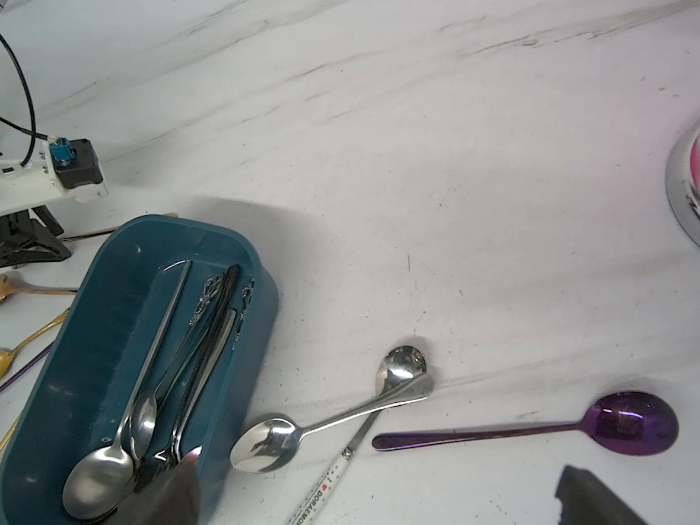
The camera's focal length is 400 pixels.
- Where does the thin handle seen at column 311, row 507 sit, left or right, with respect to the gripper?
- left
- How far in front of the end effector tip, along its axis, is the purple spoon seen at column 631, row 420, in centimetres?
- about 13.2 cm
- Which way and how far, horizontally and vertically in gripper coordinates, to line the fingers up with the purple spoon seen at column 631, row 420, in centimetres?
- 16.9 cm right and 11.7 cm down
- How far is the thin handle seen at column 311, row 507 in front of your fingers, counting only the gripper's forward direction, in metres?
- about 0.133 m
